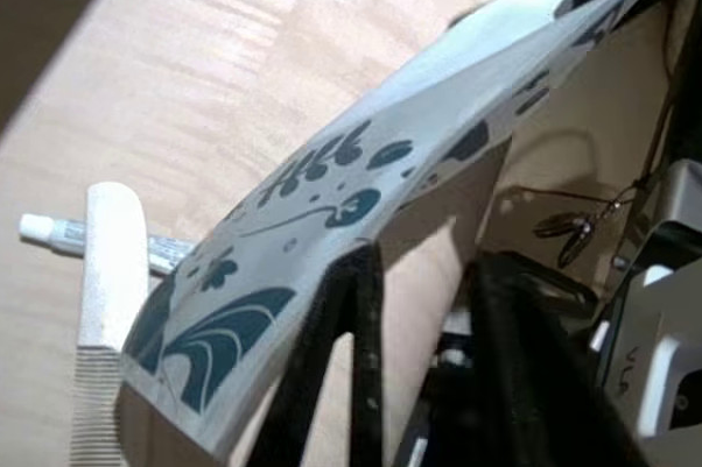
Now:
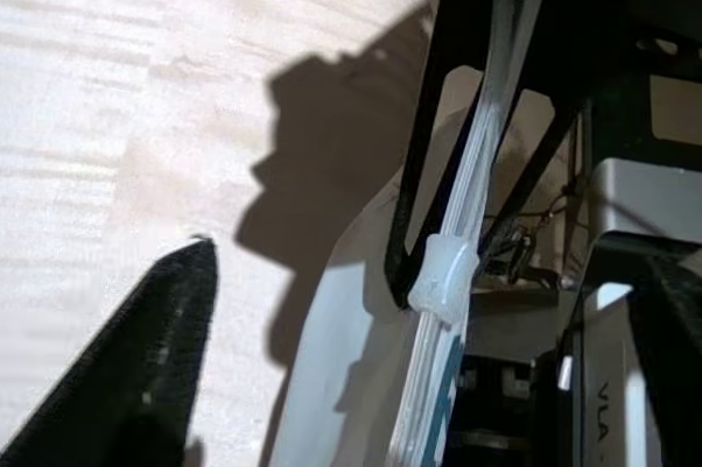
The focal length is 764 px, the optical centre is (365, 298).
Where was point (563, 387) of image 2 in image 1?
[595, 348]
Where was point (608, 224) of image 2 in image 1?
[671, 214]
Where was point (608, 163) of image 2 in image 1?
[684, 163]
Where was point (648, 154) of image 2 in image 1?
out of view
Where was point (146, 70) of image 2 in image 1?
out of view
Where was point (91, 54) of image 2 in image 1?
out of view
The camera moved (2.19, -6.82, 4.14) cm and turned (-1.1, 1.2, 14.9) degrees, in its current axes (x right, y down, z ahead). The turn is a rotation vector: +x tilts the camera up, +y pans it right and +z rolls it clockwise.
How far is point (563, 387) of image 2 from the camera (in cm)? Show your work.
Same point in image 1: (595, 348)
Lens distortion: small
Corrected for the turn = (595, 348) rotated by (1.1, -1.2, -14.9) degrees = (581, 275)
Shift in y = 275 - 387 = -112 px
Pixels from centre = 275 - 298 = -23 px
Depth = (focal length * move down - pixels from centre * move ahead) / shift = (764 * (-6.82) - (-23) * 4.14) / (-112) = (-5210.48 - (-95.22)) / (-112) = -5115.26 / (-112) = 45.7 cm
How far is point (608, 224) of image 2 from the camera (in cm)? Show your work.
Same point in image 1: (671, 214)
Lens distortion: small
Corrected for the turn = (671, 214) rotated by (1.1, -1.2, -14.9) degrees = (620, 126)
Shift in y = 126 - 224 = -98 px
Pixels from centre = 126 - 298 = -172 px
Depth = (focal length * move down - pixels from centre * move ahead) / shift = (764 * (-6.82) - (-172) * 4.14) / (-98) = (-5210.48 - (-712.08)) / (-98) = -4498.4 / (-98) = 45.9 cm
